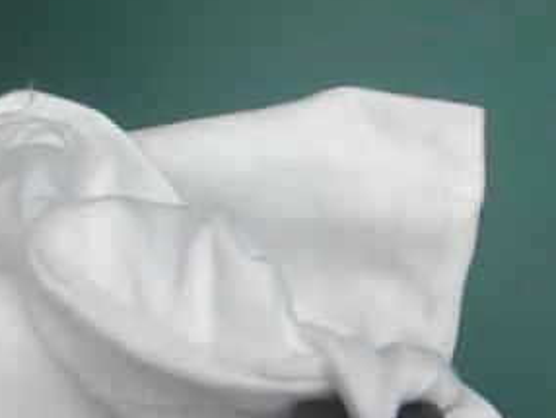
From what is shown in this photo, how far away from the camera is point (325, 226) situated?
8.79 inches

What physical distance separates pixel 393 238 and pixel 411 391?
0.10m

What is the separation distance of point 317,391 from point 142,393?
0.94 inches

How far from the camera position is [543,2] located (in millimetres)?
250

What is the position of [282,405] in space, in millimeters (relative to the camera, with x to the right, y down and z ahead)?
(1, 25, 123)

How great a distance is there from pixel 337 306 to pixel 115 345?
0.10m

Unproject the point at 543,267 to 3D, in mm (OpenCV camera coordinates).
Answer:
(67, 15, 240)

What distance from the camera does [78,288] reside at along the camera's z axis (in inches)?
5.15

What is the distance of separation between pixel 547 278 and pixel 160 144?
0.10 meters

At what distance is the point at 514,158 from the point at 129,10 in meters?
0.11

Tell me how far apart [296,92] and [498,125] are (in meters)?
0.05

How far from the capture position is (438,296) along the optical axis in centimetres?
22.4

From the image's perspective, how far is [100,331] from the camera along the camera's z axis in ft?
0.42

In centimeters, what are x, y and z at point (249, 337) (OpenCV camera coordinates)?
(-0.4, 1.7, 12.8)

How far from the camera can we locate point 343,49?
9.95 inches

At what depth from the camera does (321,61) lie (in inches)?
9.95

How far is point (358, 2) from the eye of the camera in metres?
0.25

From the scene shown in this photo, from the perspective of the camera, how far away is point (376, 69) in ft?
0.82
